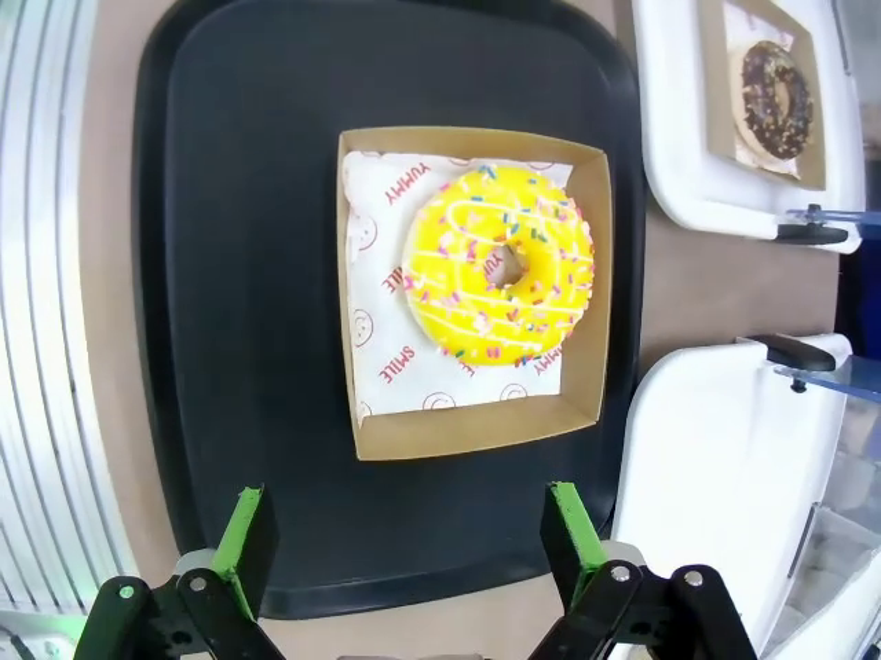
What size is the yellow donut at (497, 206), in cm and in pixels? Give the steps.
True size ~ 9.0 cm
Edges: (497, 167), (497, 365)
Apparent size = 365 - 167 = 198 px
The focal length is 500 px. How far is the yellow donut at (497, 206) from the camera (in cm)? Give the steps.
Distance = focal length * true size / apparent size = 500 * 9.0 / 198 = 22.7 cm
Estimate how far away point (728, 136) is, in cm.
26.8
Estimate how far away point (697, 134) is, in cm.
27.8
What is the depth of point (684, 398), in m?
0.306
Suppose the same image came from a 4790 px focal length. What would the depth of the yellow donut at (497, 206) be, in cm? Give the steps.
Distance = focal length * true size / apparent size = 4790 * 9.0 / 198 = 217.7 cm
